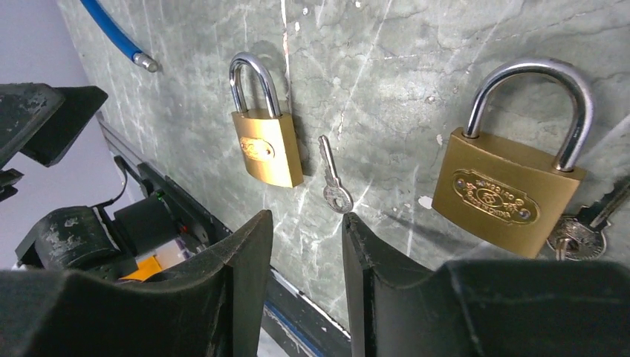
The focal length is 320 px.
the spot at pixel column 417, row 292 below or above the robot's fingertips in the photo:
below
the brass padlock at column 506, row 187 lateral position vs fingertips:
right by 6 cm
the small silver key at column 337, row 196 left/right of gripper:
right
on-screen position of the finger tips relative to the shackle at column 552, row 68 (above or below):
below
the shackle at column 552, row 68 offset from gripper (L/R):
right by 6 cm
